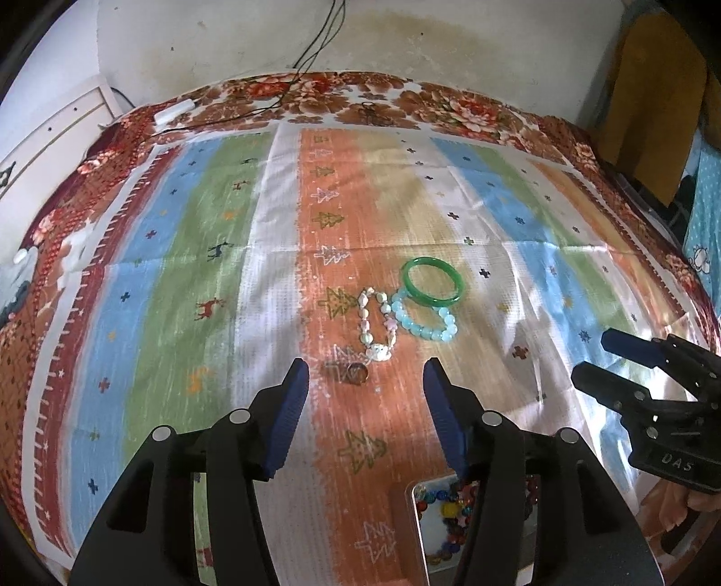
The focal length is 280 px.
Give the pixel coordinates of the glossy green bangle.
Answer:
(433,281)

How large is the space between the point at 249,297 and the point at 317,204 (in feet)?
0.60

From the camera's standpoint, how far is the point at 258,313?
26.6 cm

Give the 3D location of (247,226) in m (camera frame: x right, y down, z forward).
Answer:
(-0.159, -0.097, 0.342)

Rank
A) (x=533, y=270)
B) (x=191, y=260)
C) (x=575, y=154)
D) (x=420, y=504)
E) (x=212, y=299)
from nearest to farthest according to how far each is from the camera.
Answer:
(x=420, y=504) → (x=212, y=299) → (x=191, y=260) → (x=533, y=270) → (x=575, y=154)

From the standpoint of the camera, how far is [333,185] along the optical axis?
16.54 inches

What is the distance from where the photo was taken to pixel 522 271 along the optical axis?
0.35m

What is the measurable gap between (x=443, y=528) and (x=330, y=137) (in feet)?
2.19

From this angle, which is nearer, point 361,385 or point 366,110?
point 361,385

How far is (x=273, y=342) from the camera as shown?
0.821ft

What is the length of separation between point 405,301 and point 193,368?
23.1cm

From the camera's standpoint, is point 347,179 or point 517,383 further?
point 347,179

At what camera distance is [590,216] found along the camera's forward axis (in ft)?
1.76

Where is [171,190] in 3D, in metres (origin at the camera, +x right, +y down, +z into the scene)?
(-0.347, -0.192, 0.381)

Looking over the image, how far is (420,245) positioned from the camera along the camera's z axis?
354mm

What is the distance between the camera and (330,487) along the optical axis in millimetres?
179

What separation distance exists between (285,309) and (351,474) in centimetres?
17.1

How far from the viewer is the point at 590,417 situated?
0.725 feet
